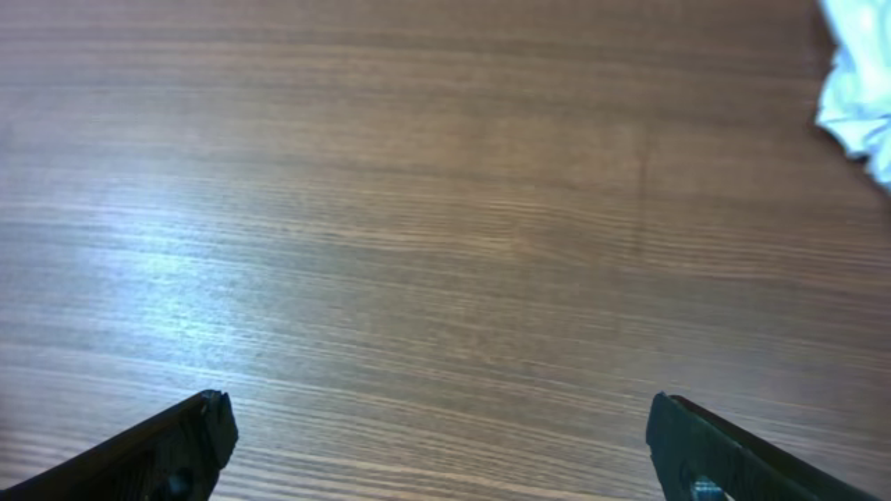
From the wrist camera, does the white cloth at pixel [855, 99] show up left or right of the gripper? Answer in a sentence.

With respect to the fingers, the white cloth is located on the right.

Report the distance the white cloth lies ahead of the fingertips along the gripper's heading. Answer in a sentence.

Along the gripper's pointing direction, the white cloth lies ahead of the fingertips by 0.219 m.

